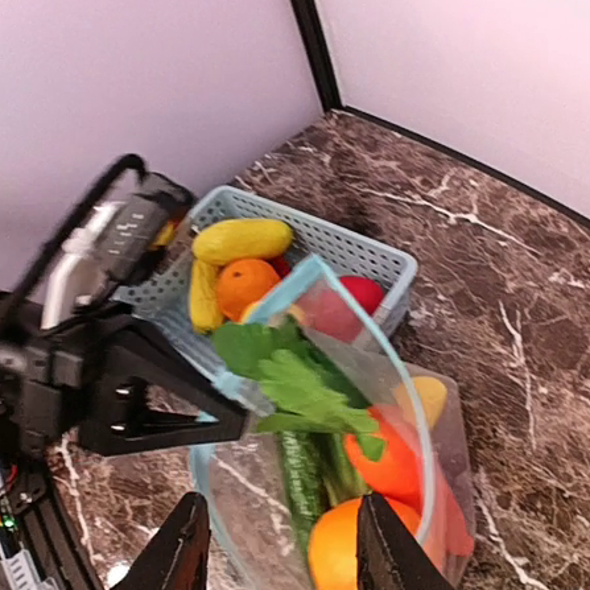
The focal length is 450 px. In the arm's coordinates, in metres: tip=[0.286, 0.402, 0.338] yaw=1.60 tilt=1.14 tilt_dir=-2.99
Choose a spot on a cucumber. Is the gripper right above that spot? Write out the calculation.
Cucumber: at (298, 450)
Where the gripper would land: (381, 567)
Gap right in the image ~ -0.029 m
Gap up in the image ~ 0.061 m
Image right, in the arm's axes = (cos(yaw), sin(yaw)) = (cos(1.60), sin(1.60)) = (-0.029, 1.000)
Image up, in the arm's axes = (-sin(yaw), cos(yaw)) = (-1.000, -0.029)
Move = gap right * image right + gap up * image up = -0.029 * (-0.029, 1.000) + 0.061 * (-1.000, -0.029) = (-0.060, -0.031) m
Goal = tip + move = (0.286, 0.402) + (-0.060, -0.031) = (0.226, 0.371) m
Distance to move = sqrt((-0.060)**2 + (-0.031)**2) = 0.068 m
Lined up (within 0.02 m)? 0.068 >= 0.02, so no
